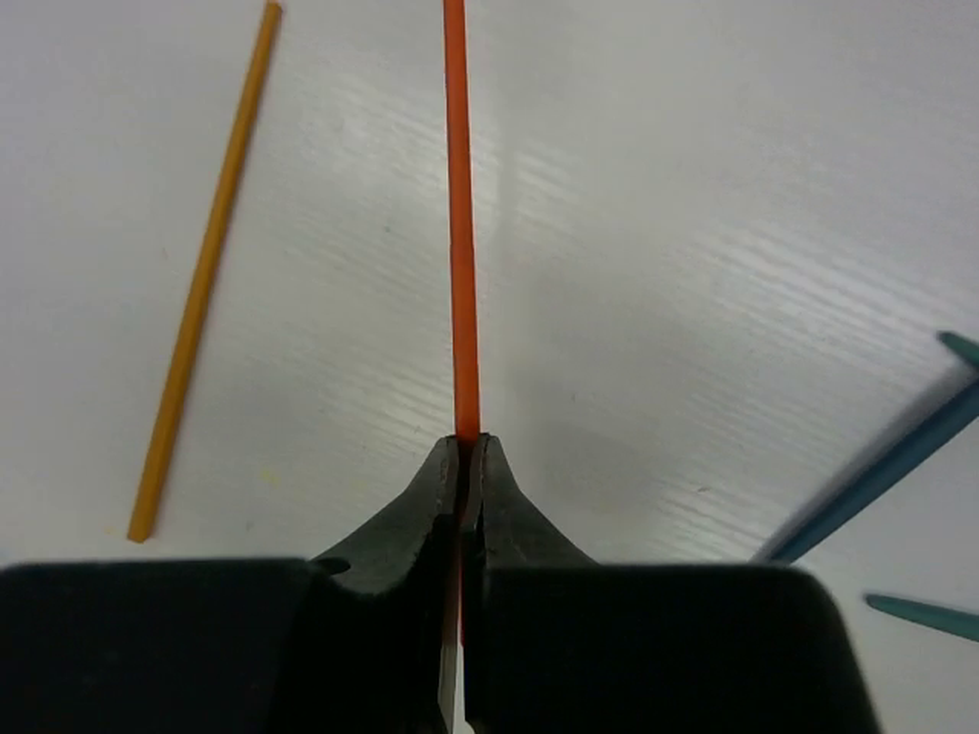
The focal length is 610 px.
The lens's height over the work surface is 18 cm.
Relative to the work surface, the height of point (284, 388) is 0 cm.
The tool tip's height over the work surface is 4 cm.
